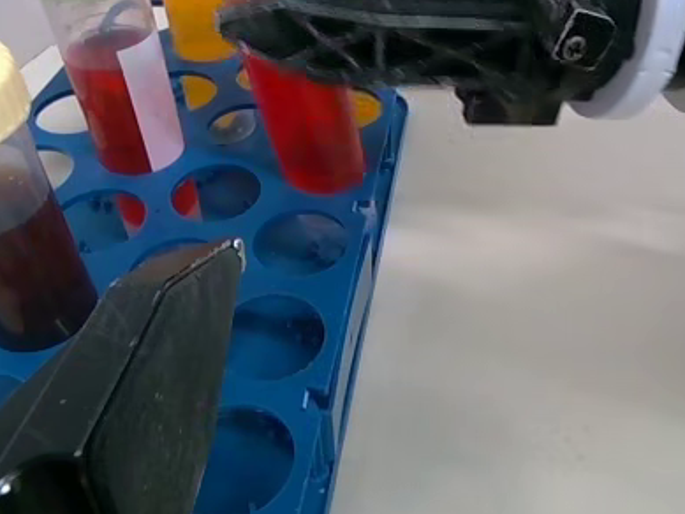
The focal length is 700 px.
Query: How far is the spot at pixel x=449, y=80 from me, looking through this camera (millimeters)?
Result: 169 mm
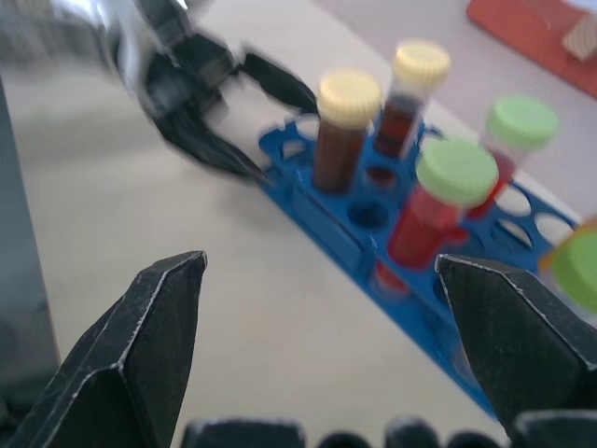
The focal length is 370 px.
Query: How far is the spot at pixel x=485, y=366 from me, looking through this camera (millimeters)?
Result: 81 mm
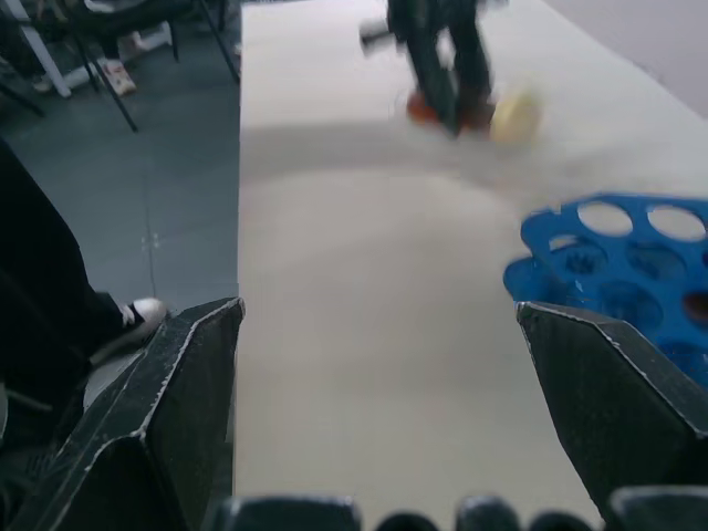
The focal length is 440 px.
Query: How far is the spot at pixel x=500, y=294 from me, looking through this camera (millimeters)?
Result: 258 mm
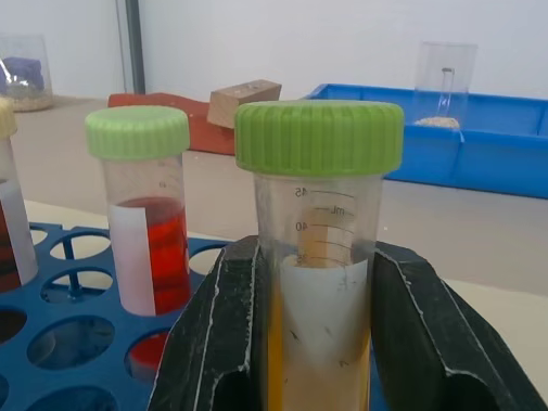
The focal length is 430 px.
Query: How far is the spot at pixel x=0, y=200 from me, looking through this camera (millimeters)?
Result: 160 mm
